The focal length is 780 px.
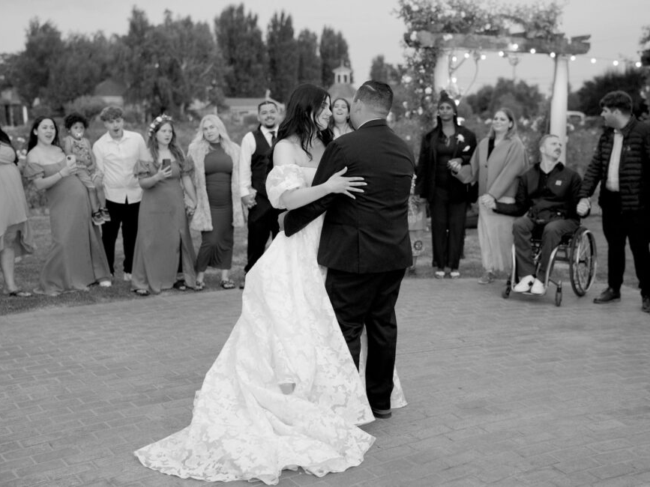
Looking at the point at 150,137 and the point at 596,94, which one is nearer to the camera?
the point at 150,137

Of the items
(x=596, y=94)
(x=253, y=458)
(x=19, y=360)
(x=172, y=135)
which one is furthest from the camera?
(x=596, y=94)

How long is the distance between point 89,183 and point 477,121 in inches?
924

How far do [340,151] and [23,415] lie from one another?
8.17ft

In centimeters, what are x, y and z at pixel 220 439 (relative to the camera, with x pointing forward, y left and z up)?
(394, 53, -99)

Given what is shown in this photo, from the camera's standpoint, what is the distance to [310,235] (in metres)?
4.41

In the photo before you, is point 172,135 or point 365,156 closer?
point 365,156

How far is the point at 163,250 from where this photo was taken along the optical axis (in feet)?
27.1

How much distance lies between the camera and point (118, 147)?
27.7 ft

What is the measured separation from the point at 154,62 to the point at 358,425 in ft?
258

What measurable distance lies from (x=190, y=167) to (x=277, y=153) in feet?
12.8

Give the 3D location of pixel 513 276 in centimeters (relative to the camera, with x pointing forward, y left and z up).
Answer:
(805, -196, -34)

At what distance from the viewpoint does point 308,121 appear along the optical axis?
447 centimetres

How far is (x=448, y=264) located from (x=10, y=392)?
565 cm

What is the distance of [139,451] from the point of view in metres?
4.06

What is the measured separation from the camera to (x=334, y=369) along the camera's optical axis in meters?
4.27

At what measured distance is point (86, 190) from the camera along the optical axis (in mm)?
8270

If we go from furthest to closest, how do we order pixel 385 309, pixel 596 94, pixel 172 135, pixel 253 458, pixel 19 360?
pixel 596 94 > pixel 172 135 > pixel 19 360 > pixel 385 309 > pixel 253 458

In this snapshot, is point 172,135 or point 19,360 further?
point 172,135

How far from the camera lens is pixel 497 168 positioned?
8.59m

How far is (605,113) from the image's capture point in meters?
7.79

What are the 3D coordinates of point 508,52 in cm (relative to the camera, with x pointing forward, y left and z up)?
(1347, -318, 332)

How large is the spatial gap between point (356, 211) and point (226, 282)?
4567mm
